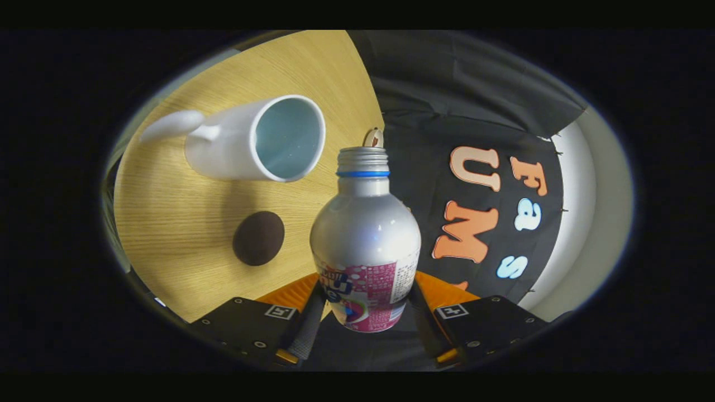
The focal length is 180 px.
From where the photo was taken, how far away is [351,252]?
0.087 meters

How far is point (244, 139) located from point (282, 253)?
24.8 cm

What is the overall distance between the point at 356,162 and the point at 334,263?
0.063 metres

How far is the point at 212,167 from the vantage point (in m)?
0.101

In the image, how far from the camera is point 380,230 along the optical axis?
89mm

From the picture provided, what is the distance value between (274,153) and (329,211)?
0.100m

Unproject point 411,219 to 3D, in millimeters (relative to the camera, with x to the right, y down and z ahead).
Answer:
(29, 11, 104)

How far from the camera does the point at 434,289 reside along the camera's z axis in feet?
0.337

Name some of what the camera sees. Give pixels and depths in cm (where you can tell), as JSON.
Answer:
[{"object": "dark round coaster", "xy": [258, 238], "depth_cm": 21.6}, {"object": "white cup", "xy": [251, 143], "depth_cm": 8.5}, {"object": "silver bottle", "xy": [365, 246], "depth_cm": 8.7}, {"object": "bench", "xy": [167, 223]}]

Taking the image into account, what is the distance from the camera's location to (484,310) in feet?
0.197

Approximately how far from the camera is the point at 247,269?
19.5 cm

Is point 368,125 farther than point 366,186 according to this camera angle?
Yes

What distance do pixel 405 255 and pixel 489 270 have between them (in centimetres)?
96.3

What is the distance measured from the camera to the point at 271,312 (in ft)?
0.215

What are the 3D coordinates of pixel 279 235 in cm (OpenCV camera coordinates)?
(-13.3, 5.9, 26.3)

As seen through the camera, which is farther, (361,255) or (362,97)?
(362,97)

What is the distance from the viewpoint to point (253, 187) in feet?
0.637

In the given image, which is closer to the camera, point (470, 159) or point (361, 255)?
point (361, 255)
